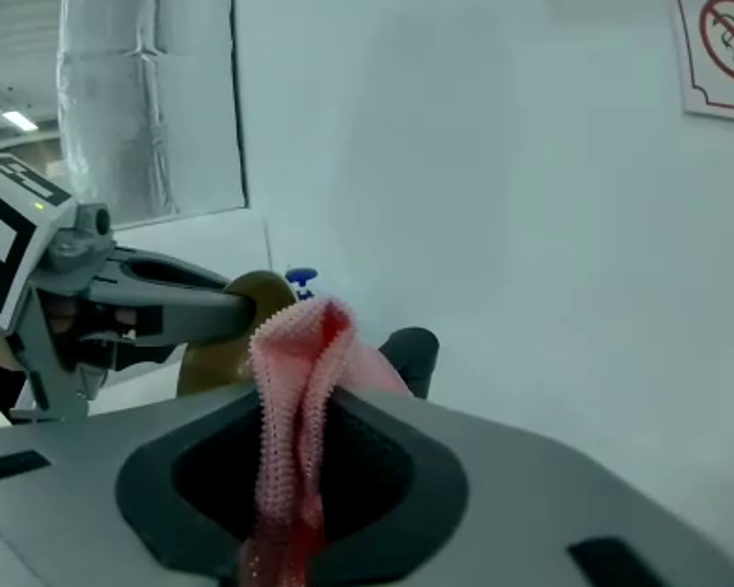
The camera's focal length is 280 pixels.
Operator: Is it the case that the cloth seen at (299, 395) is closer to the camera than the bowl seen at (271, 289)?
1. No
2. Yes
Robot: 2
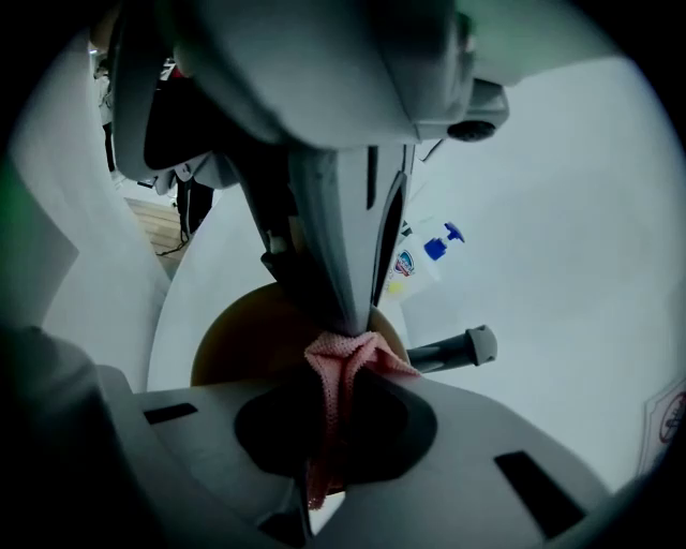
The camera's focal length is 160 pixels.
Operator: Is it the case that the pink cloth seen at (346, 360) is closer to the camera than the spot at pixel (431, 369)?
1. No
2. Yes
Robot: 2
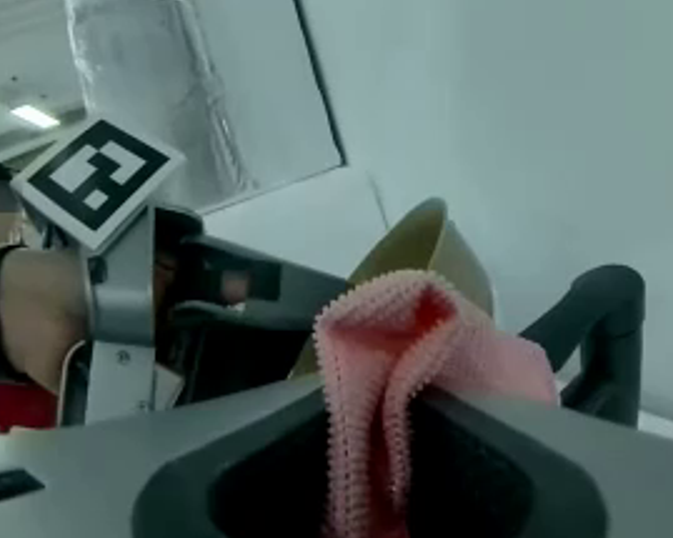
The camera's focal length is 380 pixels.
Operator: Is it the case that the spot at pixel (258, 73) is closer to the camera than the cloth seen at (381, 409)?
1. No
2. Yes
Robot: 1
